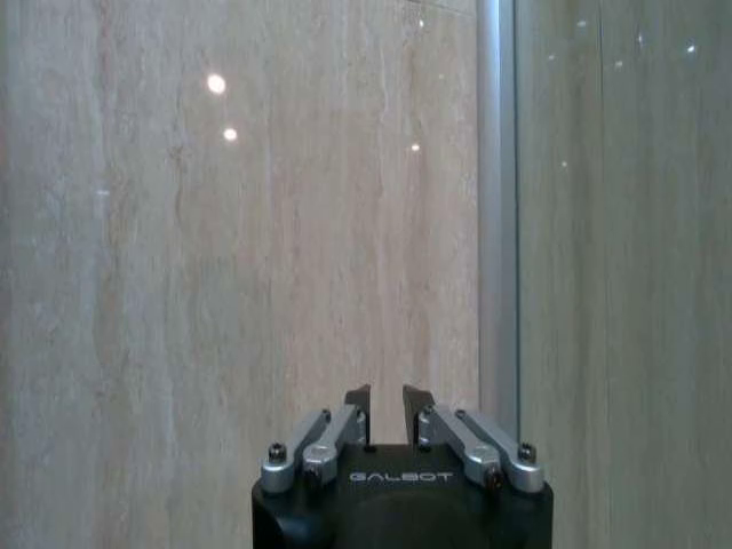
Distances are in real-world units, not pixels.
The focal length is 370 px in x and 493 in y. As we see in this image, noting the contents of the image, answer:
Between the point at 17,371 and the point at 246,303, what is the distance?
209 mm

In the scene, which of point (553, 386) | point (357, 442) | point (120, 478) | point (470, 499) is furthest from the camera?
point (553, 386)

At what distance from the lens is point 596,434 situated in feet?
1.569

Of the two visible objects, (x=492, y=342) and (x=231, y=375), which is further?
(x=492, y=342)

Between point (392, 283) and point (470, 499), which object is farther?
point (392, 283)

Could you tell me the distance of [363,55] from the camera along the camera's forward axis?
17.39 inches

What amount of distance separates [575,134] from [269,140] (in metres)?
0.369

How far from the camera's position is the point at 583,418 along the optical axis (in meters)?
0.472

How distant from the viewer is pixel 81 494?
359 millimetres

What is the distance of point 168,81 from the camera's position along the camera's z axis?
0.383m

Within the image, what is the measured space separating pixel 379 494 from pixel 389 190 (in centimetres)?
36.2

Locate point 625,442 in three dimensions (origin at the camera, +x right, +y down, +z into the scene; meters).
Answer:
(0.336, 0.159, 0.483)

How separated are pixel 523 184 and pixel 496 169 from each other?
0.037m

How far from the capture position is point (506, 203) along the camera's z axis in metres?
0.485

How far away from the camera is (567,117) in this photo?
1.487ft

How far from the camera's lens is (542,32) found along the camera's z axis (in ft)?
1.522

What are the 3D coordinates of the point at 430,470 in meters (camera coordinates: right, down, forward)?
(0.021, 0.050, 0.129)

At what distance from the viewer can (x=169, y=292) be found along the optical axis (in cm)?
38.3

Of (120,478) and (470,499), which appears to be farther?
(120,478)

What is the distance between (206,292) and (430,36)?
35.6cm

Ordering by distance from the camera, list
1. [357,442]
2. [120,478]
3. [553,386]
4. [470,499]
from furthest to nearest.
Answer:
[553,386] → [120,478] → [357,442] → [470,499]

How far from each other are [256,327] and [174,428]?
113mm

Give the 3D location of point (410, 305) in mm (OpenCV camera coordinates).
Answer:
(49, 23, 458)
